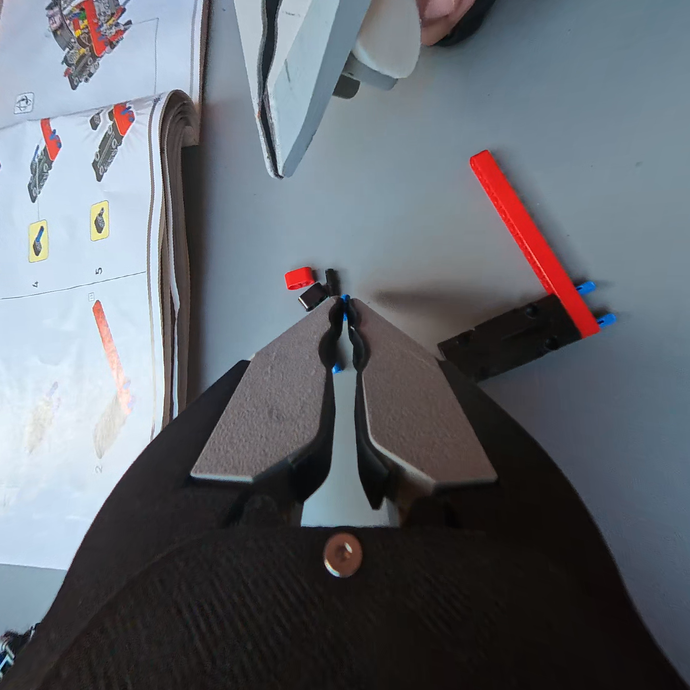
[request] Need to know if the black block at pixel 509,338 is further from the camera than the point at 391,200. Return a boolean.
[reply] False
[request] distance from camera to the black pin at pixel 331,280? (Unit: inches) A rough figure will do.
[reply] 7 in.
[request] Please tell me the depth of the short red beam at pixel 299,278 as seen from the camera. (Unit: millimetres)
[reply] 170 mm.
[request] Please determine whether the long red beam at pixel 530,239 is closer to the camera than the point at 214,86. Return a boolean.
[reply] True
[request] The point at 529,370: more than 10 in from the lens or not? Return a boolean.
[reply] False
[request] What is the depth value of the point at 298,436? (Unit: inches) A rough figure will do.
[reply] 3 in.
